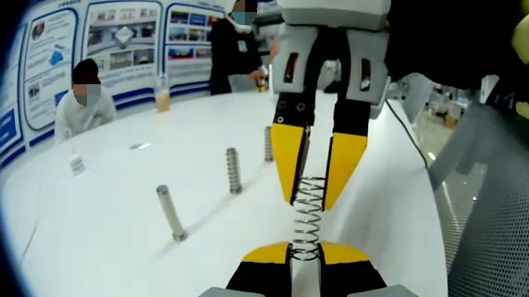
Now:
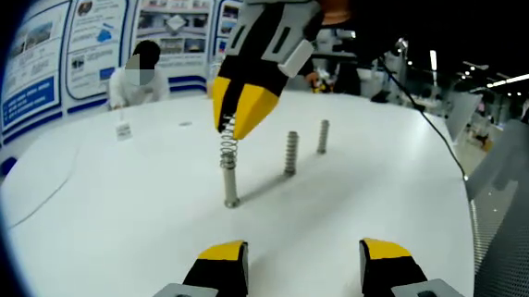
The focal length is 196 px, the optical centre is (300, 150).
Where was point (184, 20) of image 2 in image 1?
[132, 31]
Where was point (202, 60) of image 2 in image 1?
[153, 71]
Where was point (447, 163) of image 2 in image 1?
[407, 150]
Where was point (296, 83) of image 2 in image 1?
[243, 84]
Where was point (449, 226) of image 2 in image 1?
[415, 224]
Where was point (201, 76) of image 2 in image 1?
[151, 88]
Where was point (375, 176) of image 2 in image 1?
hidden
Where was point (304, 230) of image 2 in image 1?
hidden
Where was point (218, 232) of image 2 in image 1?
[171, 270]
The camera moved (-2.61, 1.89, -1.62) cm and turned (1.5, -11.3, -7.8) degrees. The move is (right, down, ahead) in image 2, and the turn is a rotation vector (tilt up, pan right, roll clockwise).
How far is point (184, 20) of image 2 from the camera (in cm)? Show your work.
Same point in image 1: (132, 31)
Lens distortion: too large to triangulate
Estimated depth ≈ 148.5 cm
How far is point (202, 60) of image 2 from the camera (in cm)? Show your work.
Same point in image 1: (153, 71)
Lens distortion: too large to triangulate
Estimated depth ≈ 187.7 cm
